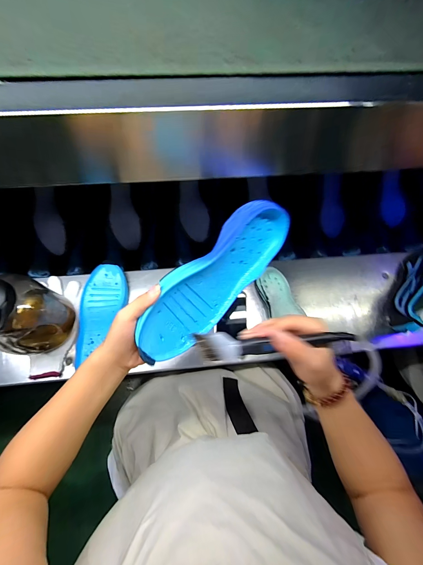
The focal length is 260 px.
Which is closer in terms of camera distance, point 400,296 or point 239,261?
point 239,261

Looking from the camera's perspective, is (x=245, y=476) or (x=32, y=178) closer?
(x=245, y=476)

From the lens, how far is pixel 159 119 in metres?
0.50

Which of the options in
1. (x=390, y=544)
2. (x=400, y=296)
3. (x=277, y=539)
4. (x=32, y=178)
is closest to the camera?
(x=277, y=539)

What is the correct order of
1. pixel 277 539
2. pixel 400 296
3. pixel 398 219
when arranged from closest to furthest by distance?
1. pixel 277 539
2. pixel 400 296
3. pixel 398 219

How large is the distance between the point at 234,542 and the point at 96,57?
0.45m

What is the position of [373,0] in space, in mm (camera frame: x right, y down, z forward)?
(206, -358, 326)

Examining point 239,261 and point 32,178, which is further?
point 32,178

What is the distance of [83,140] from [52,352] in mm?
434

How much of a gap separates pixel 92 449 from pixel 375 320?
3.719 feet

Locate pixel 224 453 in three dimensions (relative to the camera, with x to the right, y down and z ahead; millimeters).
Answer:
(14, 181, 273)

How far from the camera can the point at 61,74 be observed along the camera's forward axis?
265 mm

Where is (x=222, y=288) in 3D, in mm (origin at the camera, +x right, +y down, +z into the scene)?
(16, 9, 369)

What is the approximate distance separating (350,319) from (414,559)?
42.9cm

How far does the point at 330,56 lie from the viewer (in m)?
0.28

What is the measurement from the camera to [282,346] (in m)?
0.27

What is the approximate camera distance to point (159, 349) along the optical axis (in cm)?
32.5

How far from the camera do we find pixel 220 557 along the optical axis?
0.16 meters

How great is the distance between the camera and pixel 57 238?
0.67 metres

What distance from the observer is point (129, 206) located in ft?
2.22

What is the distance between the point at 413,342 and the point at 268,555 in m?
0.65

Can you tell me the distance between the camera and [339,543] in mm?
201

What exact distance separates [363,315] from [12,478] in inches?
27.51
